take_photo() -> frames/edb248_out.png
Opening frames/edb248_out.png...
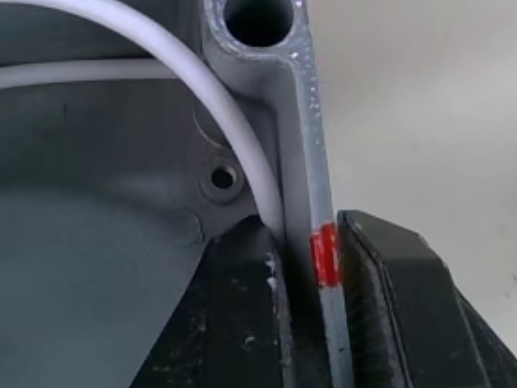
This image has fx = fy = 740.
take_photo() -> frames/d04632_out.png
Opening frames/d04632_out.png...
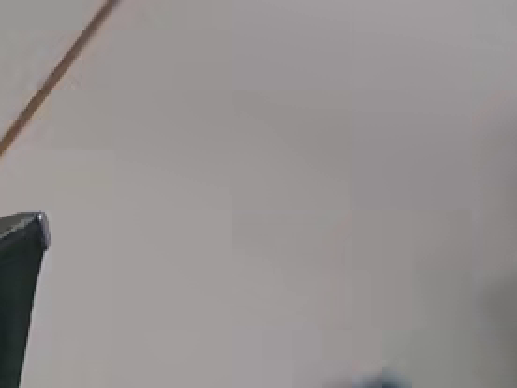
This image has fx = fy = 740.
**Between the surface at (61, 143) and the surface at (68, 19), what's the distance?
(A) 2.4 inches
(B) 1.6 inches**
(B) 1.6 inches

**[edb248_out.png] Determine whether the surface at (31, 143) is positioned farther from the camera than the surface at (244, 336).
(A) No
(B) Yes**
(B) Yes

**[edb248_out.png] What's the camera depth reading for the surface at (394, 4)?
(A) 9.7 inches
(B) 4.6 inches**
(B) 4.6 inches

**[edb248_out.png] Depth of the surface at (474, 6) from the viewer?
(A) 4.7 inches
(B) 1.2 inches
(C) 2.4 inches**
(A) 4.7 inches

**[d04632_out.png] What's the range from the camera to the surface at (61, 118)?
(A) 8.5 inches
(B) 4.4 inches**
(A) 8.5 inches

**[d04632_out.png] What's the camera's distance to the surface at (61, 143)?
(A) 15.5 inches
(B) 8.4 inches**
(B) 8.4 inches

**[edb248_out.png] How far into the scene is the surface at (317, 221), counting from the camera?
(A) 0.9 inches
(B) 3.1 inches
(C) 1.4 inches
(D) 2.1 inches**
(B) 3.1 inches

